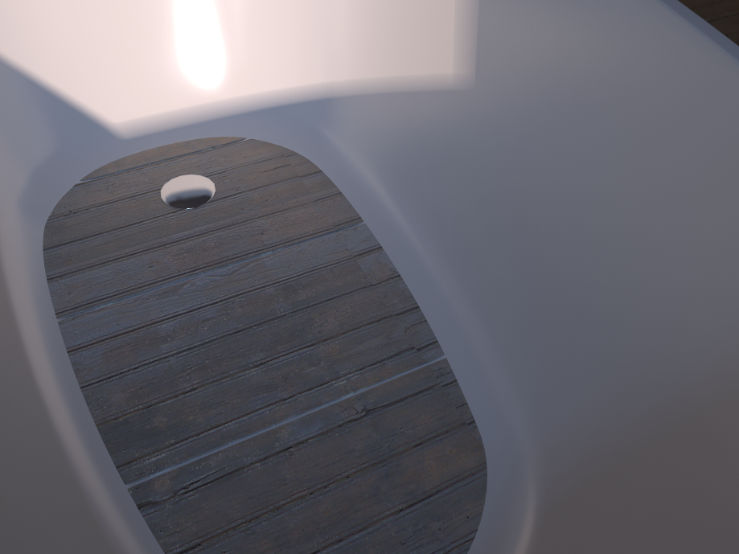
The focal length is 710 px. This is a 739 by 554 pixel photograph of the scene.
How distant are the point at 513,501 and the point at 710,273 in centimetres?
48

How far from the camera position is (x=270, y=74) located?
5.78ft

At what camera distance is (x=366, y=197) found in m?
1.61

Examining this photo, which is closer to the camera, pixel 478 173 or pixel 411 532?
pixel 411 532

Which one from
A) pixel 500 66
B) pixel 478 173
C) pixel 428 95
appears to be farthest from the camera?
pixel 428 95

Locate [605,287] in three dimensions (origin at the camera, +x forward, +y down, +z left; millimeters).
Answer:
(1058, 16, -352)

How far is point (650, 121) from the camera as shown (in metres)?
0.96

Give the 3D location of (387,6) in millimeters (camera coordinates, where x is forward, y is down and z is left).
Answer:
(1506, -573, -39)

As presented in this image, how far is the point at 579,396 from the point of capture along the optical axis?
1.10 metres

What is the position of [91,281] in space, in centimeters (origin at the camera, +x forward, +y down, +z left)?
(143, 1, 56)

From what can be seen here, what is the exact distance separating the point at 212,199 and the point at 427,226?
50 centimetres

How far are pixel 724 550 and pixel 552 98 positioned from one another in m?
0.70

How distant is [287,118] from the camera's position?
177 cm

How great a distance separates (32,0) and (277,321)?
911 mm

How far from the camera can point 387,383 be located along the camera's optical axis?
1293mm

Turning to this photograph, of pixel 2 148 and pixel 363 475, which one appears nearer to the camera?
pixel 363 475

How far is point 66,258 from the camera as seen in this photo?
1469mm

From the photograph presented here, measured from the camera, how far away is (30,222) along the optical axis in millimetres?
1520

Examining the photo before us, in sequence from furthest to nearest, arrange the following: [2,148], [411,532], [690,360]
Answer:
[2,148] > [411,532] > [690,360]

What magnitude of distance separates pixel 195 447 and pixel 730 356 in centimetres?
82

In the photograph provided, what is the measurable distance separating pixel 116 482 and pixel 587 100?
0.94 metres

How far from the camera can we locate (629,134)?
3.28ft
